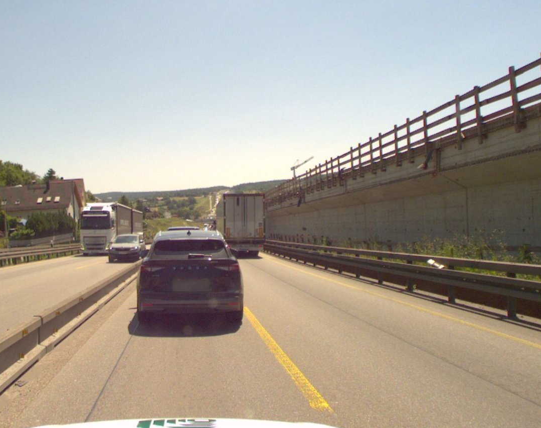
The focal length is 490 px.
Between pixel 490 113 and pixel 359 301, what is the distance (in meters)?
7.70

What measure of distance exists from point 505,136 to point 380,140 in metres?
8.14

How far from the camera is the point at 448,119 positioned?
17.8 meters

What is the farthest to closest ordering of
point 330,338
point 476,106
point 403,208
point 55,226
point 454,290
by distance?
point 55,226 → point 403,208 → point 476,106 → point 454,290 → point 330,338

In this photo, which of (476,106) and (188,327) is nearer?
(188,327)

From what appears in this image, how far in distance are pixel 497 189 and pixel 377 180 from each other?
718 centimetres

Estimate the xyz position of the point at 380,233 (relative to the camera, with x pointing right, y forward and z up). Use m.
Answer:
(5.29, 26.87, -1.06)

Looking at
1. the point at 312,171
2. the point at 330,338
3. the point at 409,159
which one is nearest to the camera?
the point at 330,338

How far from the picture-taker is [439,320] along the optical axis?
8.97 m

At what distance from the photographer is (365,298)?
1156 cm

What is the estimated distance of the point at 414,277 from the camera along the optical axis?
1273 centimetres

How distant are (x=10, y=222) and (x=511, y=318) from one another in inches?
2850

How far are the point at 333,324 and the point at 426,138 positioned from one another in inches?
488

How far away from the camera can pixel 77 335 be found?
6.90 meters

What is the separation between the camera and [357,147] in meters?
26.2

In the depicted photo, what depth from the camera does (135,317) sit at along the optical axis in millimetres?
8532

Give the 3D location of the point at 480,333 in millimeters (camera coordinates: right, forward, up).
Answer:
(2996, 8003, -1772)

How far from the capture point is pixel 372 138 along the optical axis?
952 inches

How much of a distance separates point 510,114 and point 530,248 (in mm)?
3756

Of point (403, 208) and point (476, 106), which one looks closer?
point (476, 106)

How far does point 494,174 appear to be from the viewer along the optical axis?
16746 millimetres

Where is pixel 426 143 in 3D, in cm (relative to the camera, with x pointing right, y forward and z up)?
(528, 1910, 242)
